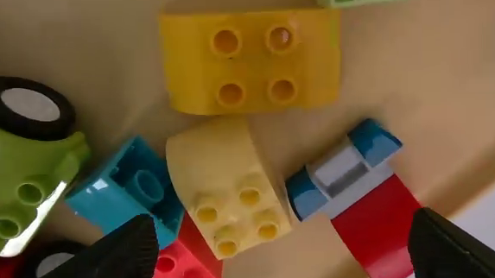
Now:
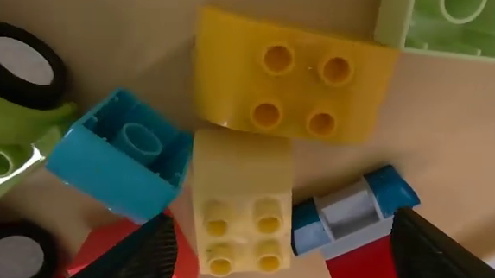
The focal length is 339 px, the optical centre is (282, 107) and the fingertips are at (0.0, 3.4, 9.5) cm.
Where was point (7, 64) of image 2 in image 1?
[20, 110]
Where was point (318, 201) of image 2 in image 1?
[309, 167]
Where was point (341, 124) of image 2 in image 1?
[301, 87]
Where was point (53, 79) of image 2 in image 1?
[60, 114]
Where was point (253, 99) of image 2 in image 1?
[215, 83]
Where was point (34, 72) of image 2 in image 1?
[44, 112]
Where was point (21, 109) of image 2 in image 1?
[39, 143]
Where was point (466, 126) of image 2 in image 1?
[435, 63]
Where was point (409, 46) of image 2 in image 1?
[340, 0]
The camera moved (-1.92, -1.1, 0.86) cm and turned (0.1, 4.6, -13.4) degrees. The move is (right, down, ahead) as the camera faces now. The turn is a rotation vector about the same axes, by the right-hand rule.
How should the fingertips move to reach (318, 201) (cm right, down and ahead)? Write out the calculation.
Same point in image 1: (309, 167)
Lens distortion: small
Corrected for the turn = (309, 167) rotated by (-0.1, -4.6, 13.4) degrees = (267, 169)
Disparity in x = 267 - 318 = -51 px
Pixels from centre = 267 - 282 = -15 px
Depth = (focal length * move right - pixels from centre * move ahead) / disparity = (339 * (-1.92) - (-15) * 0.86) / (-51) = (-650.88 - (-12.9)) / (-51) = -637.98 / (-51) = 12.5 cm
Right of the camera = (x - centre x) * depth / focal length = (318 - 282) * 12.5 / 339 = 1.3 cm
Down from the camera = (y - centre y) * depth / focal length = (201 - 107) * 12.5 / 339 = 3.5 cm
From the fingertips = (right, down, depth) - fingertips = (1.3, 3.5, 12.5) - (0.0, 3.4, 9.5) = (1.3, 0.1, 3.0) cm
Between the fingers? no
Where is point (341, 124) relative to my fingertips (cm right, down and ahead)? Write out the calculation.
Same point in image 1: (301, 87)
Lens distortion: small
Corrected for the turn = (301, 87) rotated by (-0.1, -4.6, 13.4) degrees = (278, 89)
Disparity in x = 278 - 341 = -63 px
Pixels from centre = 278 - 282 = -4 px
Depth = (focal length * move right - pixels from centre * move ahead) / disparity = (339 * (-1.92) - (-4) * 0.86) / (-63) = (-650.88 - (-3.44)) / (-63) = -647.44 / (-63) = 10.3 cm
Right of the camera = (x - centre x) * depth / focal length = (341 - 282) * 10.3 / 339 = 1.8 cm
Down from the camera = (y - centre y) * depth / focal length = (124 - 107) * 10.3 / 339 = 0.5 cm
From the fingertips = (right, down, depth) - fingertips = (1.8, 0.5, 10.3) - (0.0, 3.4, 9.5) = (1.8, -2.9, 0.8) cm
Between the fingers? no
